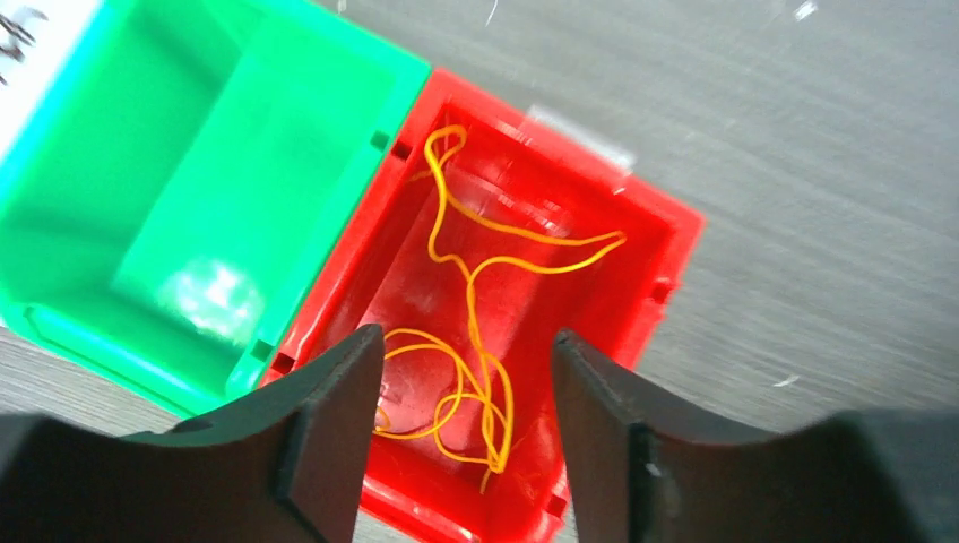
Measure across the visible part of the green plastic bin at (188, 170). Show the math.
Actual size ≈ 11.6 cm
Edge pixels: (45, 98), (326, 255)
Apparent size = sqrt((326 - 45)^2 + (255 - 98)^2) = 322 px
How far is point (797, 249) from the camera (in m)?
0.27
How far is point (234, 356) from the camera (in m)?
0.25
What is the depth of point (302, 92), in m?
0.25
